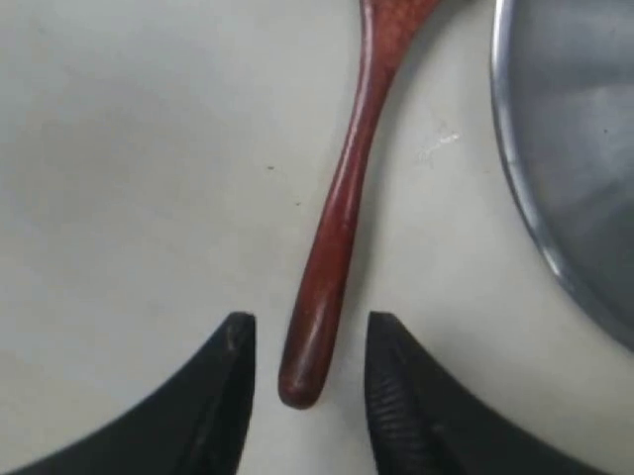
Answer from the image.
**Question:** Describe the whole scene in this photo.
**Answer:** A dark reddish-brown wooden utensil lies on a pale surface, with its top end cut off by the edge of the photo. A round grey metal item with a raised rim is partly visible on the right. Two black gripper fingers reach in from the bottom.

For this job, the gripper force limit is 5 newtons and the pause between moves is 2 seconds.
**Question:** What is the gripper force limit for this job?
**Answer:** The gripper force limit is 5 newtons.

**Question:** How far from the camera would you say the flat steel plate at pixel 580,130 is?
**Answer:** 5.6 inches.

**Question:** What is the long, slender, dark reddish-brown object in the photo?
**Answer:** It looks like the handle of a wooden utensil, probably a spoon, with its head mostly out of view.

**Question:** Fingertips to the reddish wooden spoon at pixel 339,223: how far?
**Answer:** 1.5 inches.

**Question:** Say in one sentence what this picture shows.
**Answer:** The picture shows a gripper's two black fingers near the end of a dark wooden utensil on a pale surface, beside a round grey metal item.

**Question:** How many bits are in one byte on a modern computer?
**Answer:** Eight bits

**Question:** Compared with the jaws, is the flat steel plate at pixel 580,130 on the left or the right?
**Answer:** Right.

